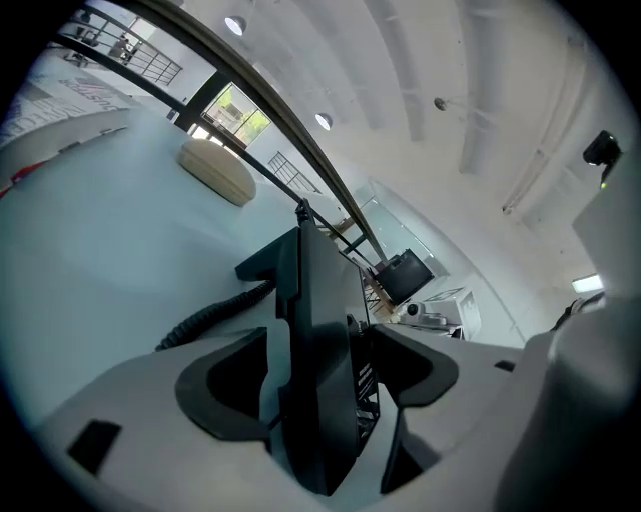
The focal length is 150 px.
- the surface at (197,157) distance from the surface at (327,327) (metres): 0.298
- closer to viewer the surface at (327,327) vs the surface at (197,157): surface at (327,327)
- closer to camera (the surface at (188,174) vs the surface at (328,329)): surface at (328,329)
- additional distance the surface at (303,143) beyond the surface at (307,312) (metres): 0.433
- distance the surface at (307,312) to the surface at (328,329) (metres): 0.021
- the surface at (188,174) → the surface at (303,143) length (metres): 0.492
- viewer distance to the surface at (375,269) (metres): 1.638
